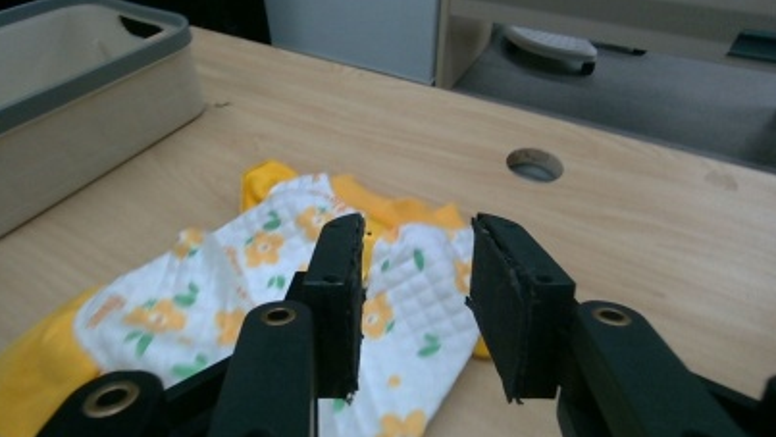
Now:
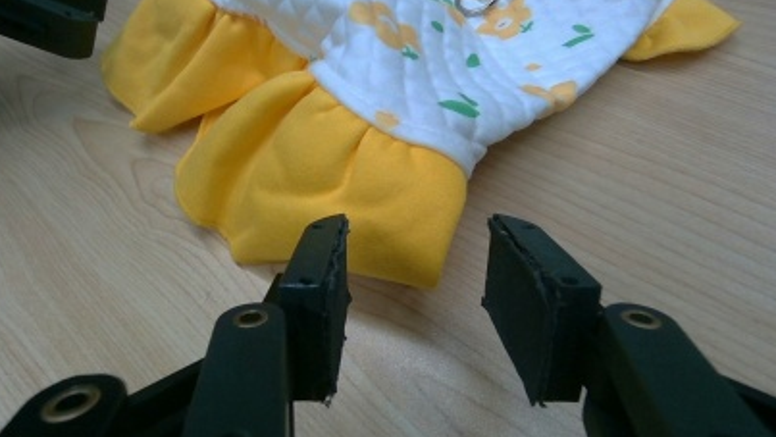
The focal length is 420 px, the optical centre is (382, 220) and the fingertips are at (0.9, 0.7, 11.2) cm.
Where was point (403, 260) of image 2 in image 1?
out of view
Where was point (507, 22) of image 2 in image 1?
[374, 317]
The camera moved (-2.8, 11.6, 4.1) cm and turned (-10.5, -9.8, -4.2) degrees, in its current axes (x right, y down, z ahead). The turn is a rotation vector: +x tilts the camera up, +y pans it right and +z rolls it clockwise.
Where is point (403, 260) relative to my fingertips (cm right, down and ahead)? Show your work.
In image 1: out of view, so can't triangulate
Depth by eye ≈ 13.3 cm
Right of the camera = (x − centre x) × depth ÷ focal length = (403 − 382) × 13.3 ÷ 420 = 0.7 cm
Down from the camera = (y − centre y) × depth ÷ focal length = (260 − 220) × 13.3 ÷ 420 = 1.3 cm
Offset = (right, down, depth) − fingertips = (0.7, 1.3, 13.3) − (0.9, 0.7, 11.2) = (-0.2, 0.6, 2.1) cm
Between the fingers? no
